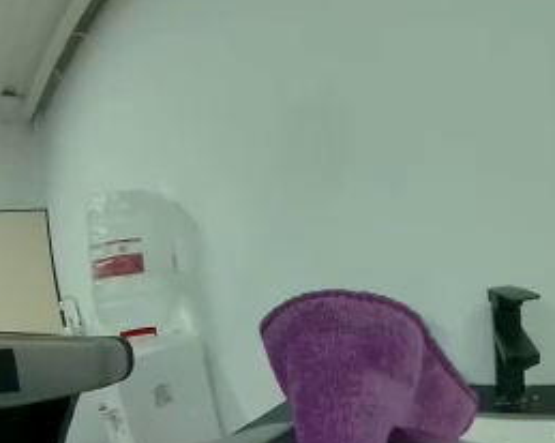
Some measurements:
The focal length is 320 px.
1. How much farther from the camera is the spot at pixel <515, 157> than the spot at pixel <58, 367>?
0.31 meters
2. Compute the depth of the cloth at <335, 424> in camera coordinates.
0.08 meters
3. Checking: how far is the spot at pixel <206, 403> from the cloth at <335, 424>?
1.07 meters
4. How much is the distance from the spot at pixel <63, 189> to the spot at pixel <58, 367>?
2.52 meters
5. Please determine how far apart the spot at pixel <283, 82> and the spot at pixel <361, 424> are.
0.81 meters
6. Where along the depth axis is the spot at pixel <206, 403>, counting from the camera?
0.97 meters
